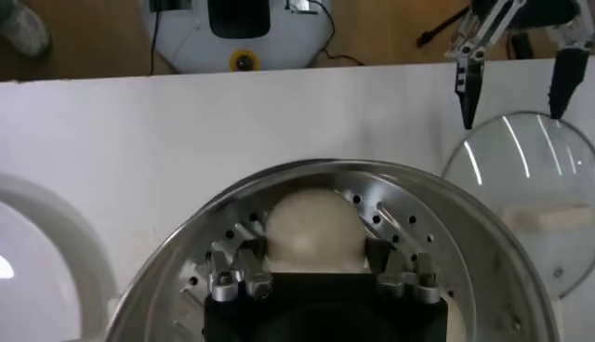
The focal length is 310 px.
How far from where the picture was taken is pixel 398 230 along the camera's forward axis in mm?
267

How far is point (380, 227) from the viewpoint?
0.267 meters

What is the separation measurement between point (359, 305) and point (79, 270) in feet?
1.174

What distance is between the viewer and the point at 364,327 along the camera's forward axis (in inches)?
4.88

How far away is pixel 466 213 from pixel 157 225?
336 millimetres

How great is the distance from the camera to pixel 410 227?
0.267 m

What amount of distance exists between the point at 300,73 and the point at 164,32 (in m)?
0.651

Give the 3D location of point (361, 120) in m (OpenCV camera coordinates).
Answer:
(0.080, -0.072, 0.411)

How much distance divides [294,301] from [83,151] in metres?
0.348

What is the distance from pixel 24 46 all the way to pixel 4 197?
3.352ft

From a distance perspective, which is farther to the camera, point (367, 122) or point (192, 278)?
point (367, 122)

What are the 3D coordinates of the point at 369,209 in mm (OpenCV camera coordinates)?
(58, 30, 263)

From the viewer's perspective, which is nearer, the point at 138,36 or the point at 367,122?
the point at 367,122

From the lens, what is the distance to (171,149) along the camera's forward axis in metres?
0.377

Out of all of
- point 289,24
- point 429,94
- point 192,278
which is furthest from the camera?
point 289,24

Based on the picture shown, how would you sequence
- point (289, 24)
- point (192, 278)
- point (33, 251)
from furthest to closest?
point (289, 24) > point (33, 251) > point (192, 278)

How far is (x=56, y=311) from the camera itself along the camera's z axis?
1.154 ft

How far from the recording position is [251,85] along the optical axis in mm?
389

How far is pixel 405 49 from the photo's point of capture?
1333 mm

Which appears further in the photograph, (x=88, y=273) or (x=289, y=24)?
(x=289, y=24)

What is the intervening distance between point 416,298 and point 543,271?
44.9 cm

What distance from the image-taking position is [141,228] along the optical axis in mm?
375

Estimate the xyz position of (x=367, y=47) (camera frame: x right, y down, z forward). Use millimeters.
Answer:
(282, -536, 1300)
